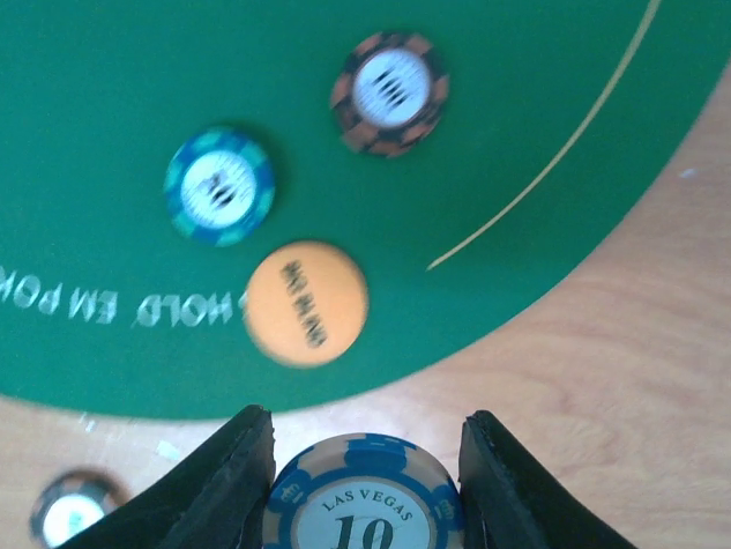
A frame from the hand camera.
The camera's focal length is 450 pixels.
(1) Along the viewing direction, how far away is pixel [298, 251] (inches)?
Solution: 7.1 in
(2) Could you estimate how far pixel [559, 86] is from the camera (inches)?
Solution: 6.9 in
(3) Estimate how far from the lens pixel [467, 358] is. (Unit: inches)
Solution: 7.4 in
(4) Estimate the real-world distance between pixel [392, 329] and pixel [559, 86]. (Unit: inches)
Solution: 4.6 in
